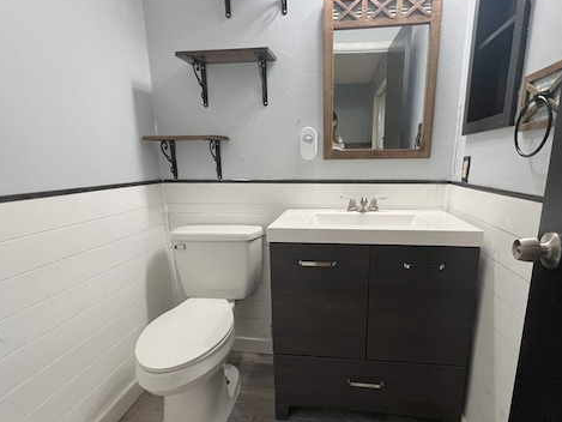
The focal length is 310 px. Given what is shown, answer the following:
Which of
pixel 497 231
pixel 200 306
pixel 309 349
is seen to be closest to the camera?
pixel 497 231

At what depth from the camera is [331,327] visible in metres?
1.17

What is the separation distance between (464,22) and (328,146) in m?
0.79

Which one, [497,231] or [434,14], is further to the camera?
[434,14]

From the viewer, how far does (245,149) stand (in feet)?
5.41

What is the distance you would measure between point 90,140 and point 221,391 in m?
1.20

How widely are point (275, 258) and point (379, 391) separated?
693mm

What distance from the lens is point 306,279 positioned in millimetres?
1152

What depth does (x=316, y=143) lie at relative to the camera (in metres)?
1.57

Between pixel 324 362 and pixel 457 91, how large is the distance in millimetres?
1347

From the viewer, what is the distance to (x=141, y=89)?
1613mm

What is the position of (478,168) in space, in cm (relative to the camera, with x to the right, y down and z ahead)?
(79, -17, 118)

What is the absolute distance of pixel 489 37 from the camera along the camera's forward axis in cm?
115

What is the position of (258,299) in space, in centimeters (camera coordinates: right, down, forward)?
(-12, 51, 175)

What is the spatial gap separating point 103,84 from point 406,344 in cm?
161

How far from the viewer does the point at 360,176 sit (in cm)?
156

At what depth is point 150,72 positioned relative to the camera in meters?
1.67

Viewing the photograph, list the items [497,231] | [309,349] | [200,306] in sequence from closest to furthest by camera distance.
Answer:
1. [497,231]
2. [309,349]
3. [200,306]

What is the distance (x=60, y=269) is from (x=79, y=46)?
83 cm

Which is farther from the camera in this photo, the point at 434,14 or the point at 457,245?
the point at 434,14

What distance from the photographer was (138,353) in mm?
1139

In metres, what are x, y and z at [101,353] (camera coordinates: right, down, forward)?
(-0.74, 0.60, 1.31)

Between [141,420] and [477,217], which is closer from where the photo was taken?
[477,217]
